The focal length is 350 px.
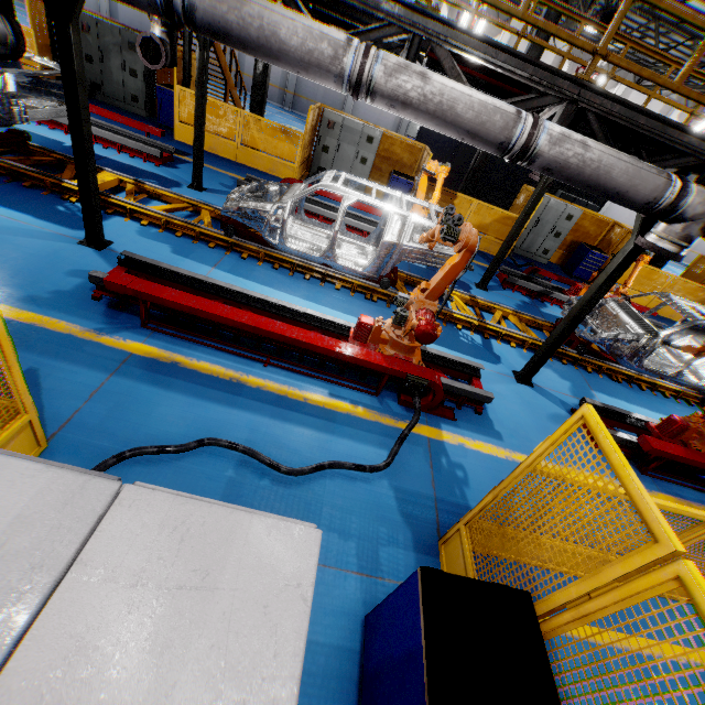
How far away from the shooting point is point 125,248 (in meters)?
6.03

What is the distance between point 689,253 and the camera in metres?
28.1

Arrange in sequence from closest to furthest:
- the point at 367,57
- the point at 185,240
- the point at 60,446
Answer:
the point at 60,446 < the point at 367,57 < the point at 185,240

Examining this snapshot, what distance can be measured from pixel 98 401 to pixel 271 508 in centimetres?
219

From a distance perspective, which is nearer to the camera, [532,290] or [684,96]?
[684,96]

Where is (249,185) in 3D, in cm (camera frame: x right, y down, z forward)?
(-218, -353, 746)

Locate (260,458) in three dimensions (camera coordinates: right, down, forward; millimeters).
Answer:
(-988, 1141, 3785)

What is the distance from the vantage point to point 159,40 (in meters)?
7.10

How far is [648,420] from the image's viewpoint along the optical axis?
6.41 metres

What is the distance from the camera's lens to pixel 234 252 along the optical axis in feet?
23.2

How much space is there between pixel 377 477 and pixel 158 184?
8529 mm

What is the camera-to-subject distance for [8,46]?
14.3 ft

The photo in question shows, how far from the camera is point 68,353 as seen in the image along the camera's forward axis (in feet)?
13.5

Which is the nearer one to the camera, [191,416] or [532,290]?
[191,416]

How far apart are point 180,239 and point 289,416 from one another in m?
4.61

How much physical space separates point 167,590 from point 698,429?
807 centimetres

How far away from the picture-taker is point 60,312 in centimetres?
453

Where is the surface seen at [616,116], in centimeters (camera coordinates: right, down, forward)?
(317, -284, 423)

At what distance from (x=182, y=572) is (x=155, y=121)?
51.2 feet

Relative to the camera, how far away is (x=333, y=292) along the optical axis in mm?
7129

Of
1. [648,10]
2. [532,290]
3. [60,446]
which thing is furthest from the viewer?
[648,10]

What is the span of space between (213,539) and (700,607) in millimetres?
2044
